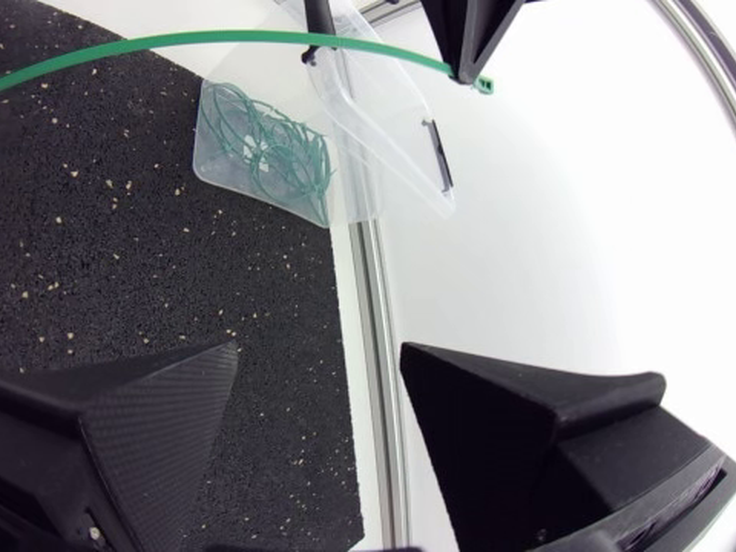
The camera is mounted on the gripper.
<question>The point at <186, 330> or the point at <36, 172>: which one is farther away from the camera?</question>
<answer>The point at <186, 330>, by depth.</answer>
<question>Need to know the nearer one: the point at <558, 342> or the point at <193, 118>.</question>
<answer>Looks like the point at <193, 118>.</answer>
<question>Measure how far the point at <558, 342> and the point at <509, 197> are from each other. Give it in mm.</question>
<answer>Around 230mm, point to point.</answer>
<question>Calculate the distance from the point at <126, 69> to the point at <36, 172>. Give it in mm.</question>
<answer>My estimate is 143mm.</answer>
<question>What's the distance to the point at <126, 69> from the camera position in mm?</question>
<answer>Close to 223mm.</answer>
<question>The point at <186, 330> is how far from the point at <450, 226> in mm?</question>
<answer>About 421mm.</answer>
